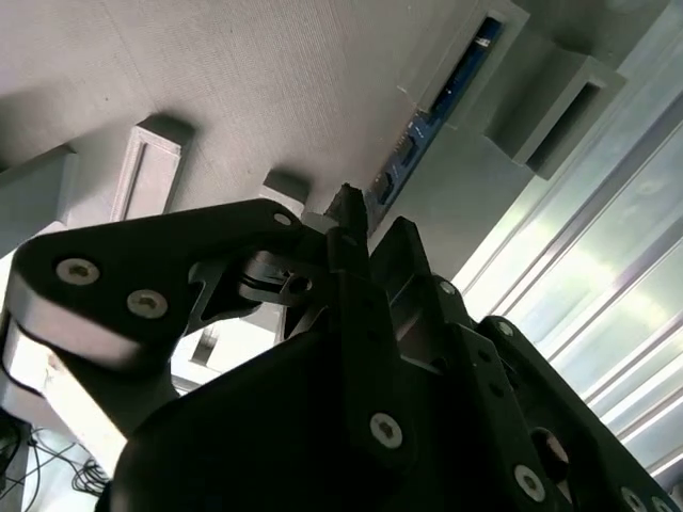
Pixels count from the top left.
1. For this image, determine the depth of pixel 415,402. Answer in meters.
roughly 0.081 meters
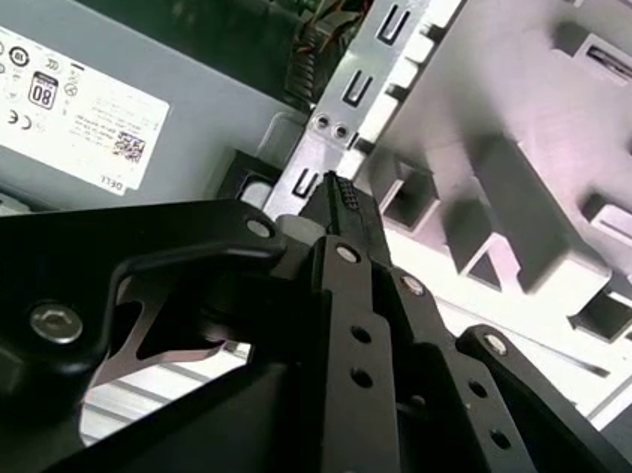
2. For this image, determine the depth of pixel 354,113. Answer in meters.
roughly 0.193 meters
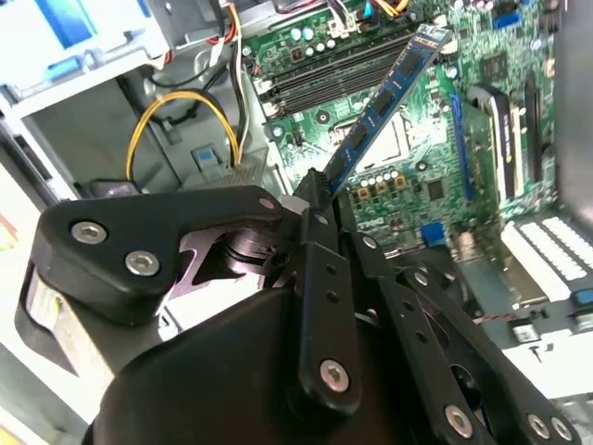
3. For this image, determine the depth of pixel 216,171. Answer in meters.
roughly 0.349 meters
